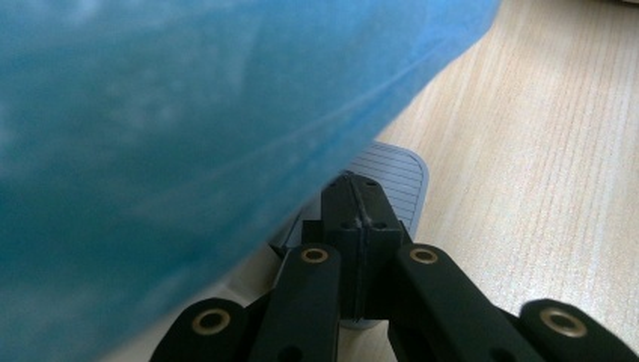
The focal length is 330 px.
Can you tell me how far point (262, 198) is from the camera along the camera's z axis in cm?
10.6

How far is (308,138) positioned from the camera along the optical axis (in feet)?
0.365

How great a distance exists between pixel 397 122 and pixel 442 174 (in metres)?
0.032

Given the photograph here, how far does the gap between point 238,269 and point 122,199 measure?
0.044 m

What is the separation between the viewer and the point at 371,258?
75 millimetres

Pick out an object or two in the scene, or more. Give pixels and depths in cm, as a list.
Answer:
- ridged grey pedal (395,169): 13.3 cm

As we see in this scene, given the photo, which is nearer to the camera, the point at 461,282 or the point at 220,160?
the point at 461,282

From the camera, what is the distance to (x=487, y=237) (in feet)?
0.374

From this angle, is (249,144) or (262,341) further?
(249,144)

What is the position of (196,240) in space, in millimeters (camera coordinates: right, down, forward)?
(-39, 19, 105)

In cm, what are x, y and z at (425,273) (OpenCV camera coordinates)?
(2.1, 1.8, 6.3)

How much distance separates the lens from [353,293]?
0.254 ft

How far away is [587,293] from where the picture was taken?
3.93 inches

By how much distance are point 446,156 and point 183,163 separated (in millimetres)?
101

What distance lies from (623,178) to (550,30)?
8.4 cm

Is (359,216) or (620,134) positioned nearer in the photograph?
(359,216)

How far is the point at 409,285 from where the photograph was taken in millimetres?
63

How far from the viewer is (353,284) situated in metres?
0.077
